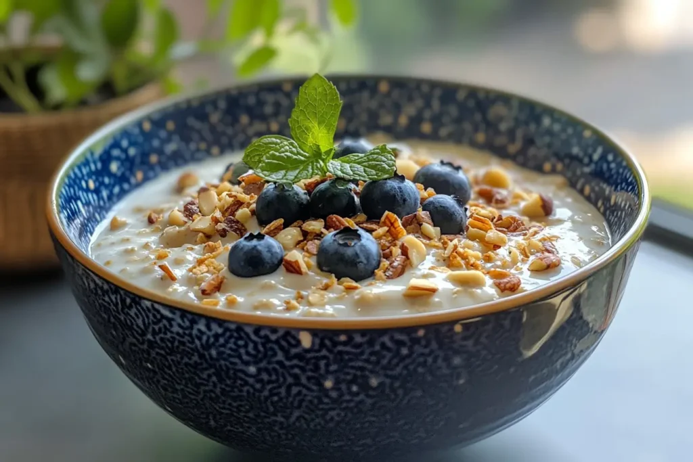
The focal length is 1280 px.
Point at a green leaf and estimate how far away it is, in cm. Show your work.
Position in the image: (282, 160)
Endpoints: (246, 151), (324, 170)
Size in the image = sqrt((324 - 246)**2 + (170 - 151)**2) = 80 px
Actual size ~ 2.2 cm
Distance from the camera = focal length * actual size / size in the image = 1280 * 2.2 / 80 = 35.2 cm
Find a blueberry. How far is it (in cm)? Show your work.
Position in the image: (349, 254)
Endpoints: (317, 251), (379, 257)
Size in the image = sqrt((379 - 317)**2 + (257 - 251)**2) = 62 px
Actual size ~ 1.6 cm
Distance from the camera = focal length * actual size / size in the image = 1280 * 1.6 / 62 = 33.0 cm
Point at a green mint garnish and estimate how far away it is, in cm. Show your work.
Position in the image: (315, 143)
Endpoints: (250, 143), (392, 151)
Size in the image = sqrt((392 - 250)**2 + (151 - 143)**2) = 142 px
Actual size ~ 3.8 cm
Distance from the camera = focal length * actual size / size in the image = 1280 * 3.8 / 142 = 34.3 cm
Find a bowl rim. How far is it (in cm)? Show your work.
Position in the image: (346, 322)
Endpoints: (47, 210), (637, 239)
Size in the image = sqrt((637 - 47)**2 + (239 - 210)**2) = 591 px
Actual size ~ 13.6 cm
Distance from the camera = focal length * actual size / size in the image = 1280 * 13.6 / 591 = 29.5 cm
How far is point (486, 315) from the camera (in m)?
0.282
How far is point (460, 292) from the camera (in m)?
0.311
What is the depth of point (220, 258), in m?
0.331
